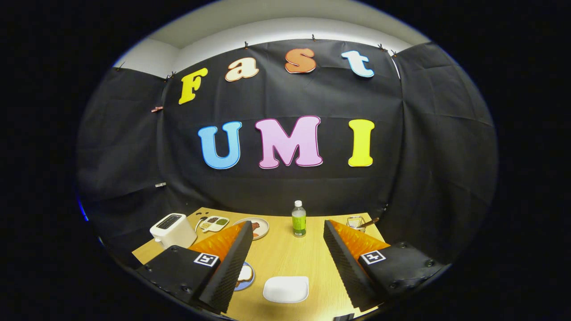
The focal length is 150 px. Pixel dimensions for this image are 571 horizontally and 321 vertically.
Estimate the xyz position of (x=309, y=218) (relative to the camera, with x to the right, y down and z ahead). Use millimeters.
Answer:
(114, 339, 782)

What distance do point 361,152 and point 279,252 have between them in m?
0.736

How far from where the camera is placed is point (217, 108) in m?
0.788

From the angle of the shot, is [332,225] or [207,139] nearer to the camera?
[332,225]

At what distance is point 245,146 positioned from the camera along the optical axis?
82.1 centimetres

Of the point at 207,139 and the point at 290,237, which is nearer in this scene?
the point at 290,237

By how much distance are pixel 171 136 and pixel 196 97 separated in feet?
1.330

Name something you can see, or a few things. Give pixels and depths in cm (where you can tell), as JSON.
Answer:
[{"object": "white toaster", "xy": [171, 230]}, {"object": "wooden table", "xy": [277, 253], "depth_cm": 49.8}, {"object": "wire basket", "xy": [356, 222]}, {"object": "blue plate", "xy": [247, 283]}, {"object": "round plate", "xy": [260, 230], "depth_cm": 67.5}, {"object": "empty white tray", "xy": [285, 288]}]

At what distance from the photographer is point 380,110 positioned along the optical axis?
0.709 meters

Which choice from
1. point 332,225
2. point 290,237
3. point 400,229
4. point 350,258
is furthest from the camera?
point 400,229

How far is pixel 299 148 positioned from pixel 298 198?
0.340 meters

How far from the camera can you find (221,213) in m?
0.854

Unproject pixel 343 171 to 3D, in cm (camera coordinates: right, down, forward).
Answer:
(31.5, 3.6, 80.7)

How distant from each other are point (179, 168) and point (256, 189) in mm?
683

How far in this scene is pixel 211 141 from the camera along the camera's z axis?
836 mm

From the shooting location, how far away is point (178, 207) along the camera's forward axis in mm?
968

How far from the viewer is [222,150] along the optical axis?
840mm

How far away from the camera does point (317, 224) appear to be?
709 millimetres
